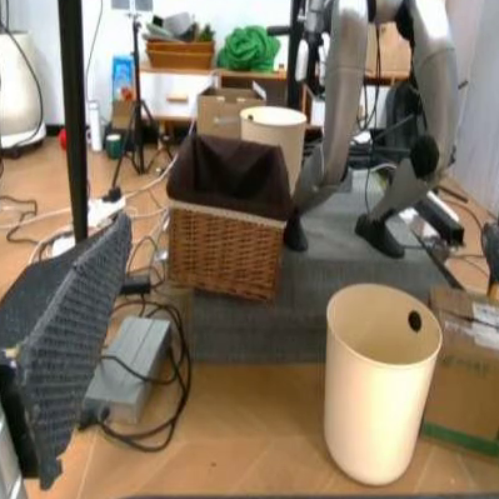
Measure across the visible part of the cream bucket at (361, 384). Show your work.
Actual size ≈ 19.6 cm
Edge pixels: (325, 383), (429, 386)
Size in the image = √((429 − 325)² + (386 − 383)²) = 104 px
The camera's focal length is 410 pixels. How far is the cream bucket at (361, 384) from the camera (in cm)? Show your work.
Depth = focal length × actual size ÷ size in the image = 410 × 19.6 ÷ 104 = 77.3 cm
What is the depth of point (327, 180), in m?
1.162
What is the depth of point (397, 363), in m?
0.912
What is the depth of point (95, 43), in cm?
253.1
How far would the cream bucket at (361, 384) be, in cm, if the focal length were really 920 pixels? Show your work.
Depth = focal length × actual size ÷ size in the image = 920 × 19.6 ÷ 104 = 173.4 cm
